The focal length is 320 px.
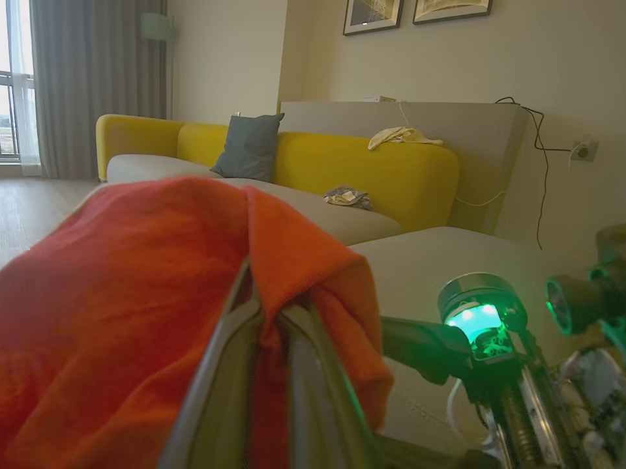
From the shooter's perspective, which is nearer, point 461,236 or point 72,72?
point 461,236

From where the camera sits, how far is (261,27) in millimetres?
2280

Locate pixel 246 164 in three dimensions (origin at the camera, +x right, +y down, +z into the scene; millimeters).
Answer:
(-400, -419, 1874)

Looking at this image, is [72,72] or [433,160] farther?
[72,72]

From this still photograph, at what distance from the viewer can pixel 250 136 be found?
6.180 ft

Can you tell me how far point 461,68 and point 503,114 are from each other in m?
0.456

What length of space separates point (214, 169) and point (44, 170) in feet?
6.303

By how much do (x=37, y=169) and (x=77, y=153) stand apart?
1.206 ft

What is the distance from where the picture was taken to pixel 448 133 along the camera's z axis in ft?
5.044

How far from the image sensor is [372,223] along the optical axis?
1237 mm

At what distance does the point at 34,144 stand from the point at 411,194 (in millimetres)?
3200

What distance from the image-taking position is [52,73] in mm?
2459

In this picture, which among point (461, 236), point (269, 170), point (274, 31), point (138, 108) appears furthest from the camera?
point (138, 108)

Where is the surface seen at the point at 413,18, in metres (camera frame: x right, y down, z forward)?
(0.565, -1.214, 1.800)

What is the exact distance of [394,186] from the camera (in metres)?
1.450

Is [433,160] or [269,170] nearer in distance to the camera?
[433,160]

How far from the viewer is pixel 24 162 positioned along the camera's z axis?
2535 millimetres

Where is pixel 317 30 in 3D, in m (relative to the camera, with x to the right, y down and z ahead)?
(0.031, -1.449, 2.230)

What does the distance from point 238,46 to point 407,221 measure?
205.4 centimetres

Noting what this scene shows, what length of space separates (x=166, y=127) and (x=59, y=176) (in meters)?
1.192

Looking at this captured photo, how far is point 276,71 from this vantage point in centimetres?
225.0

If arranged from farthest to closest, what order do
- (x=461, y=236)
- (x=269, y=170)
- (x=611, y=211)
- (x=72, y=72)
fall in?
(x=72, y=72), (x=269, y=170), (x=611, y=211), (x=461, y=236)

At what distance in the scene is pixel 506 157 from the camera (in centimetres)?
144.3
